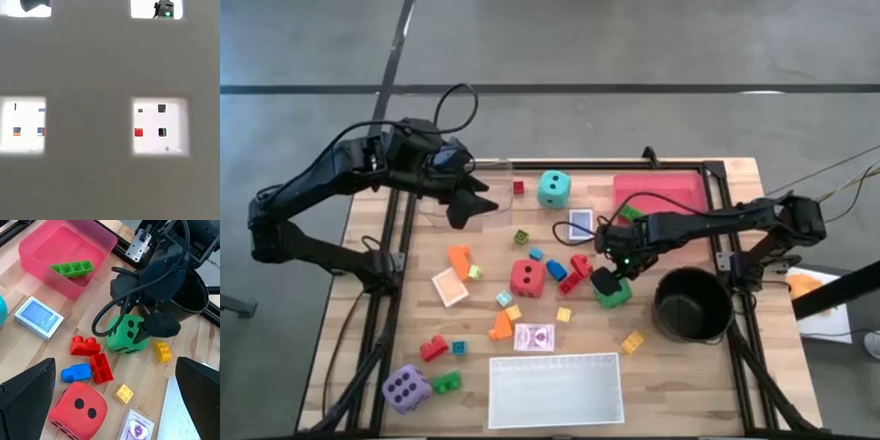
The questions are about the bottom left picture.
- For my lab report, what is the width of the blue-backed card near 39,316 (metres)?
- Approximately 0.091 metres.
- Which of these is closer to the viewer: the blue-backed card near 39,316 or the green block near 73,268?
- The blue-backed card.
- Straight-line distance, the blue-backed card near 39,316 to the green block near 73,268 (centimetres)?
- Approximately 16.8 centimetres.
